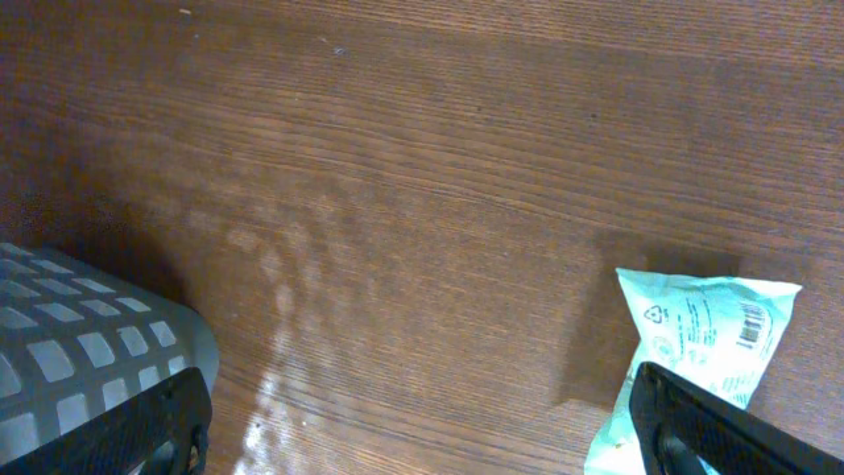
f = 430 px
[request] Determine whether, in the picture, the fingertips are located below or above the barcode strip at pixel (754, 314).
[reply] below
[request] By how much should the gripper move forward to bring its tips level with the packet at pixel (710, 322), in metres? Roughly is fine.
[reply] roughly 0.10 metres
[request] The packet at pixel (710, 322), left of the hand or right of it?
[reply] right
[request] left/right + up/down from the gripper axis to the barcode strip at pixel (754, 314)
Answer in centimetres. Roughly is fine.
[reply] 16 centimetres to the right, 5 centimetres down
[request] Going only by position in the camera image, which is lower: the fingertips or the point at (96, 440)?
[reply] the point at (96, 440)
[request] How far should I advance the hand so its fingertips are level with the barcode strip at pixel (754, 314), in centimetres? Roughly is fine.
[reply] roughly 10 centimetres
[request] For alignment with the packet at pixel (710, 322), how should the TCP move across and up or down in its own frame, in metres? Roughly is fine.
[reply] 0.14 metres to the right, 0.06 metres down
